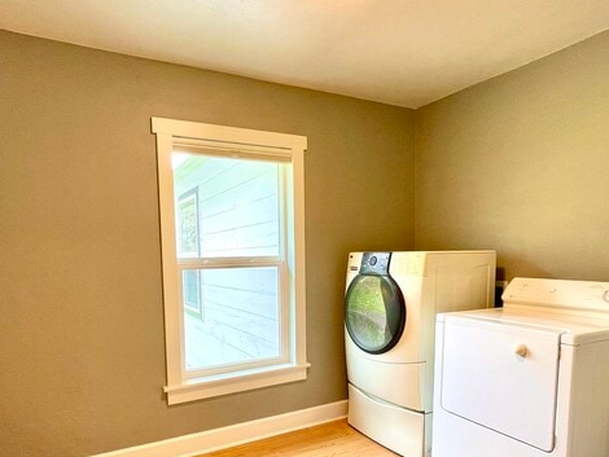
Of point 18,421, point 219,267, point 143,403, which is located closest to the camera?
point 18,421

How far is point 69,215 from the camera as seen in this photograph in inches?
77.5

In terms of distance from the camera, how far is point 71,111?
204 centimetres

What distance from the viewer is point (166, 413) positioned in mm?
2113

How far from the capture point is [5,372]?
173cm

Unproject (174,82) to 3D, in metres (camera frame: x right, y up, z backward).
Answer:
(-0.77, 0.82, -2.34)

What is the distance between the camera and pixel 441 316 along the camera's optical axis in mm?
2050

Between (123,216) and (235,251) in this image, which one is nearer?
(123,216)

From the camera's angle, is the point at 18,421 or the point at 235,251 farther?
the point at 235,251

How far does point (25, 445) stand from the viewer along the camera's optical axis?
173 centimetres

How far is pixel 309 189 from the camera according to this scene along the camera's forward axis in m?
2.76

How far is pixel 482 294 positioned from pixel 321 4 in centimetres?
184

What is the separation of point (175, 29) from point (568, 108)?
7.00ft

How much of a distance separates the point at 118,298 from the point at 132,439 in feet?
2.71

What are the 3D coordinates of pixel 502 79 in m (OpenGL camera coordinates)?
(1.22, 0.89, -2.76)

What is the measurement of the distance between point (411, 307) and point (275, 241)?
100 cm

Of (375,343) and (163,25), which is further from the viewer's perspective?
(375,343)

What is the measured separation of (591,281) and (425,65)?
5.03ft

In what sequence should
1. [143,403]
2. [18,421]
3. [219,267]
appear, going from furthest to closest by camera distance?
[219,267], [143,403], [18,421]

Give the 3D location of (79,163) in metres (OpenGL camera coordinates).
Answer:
(-1.19, 0.32, -2.02)

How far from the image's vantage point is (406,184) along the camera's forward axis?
3.26 m

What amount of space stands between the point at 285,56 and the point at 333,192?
0.92m

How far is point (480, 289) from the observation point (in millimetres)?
2482
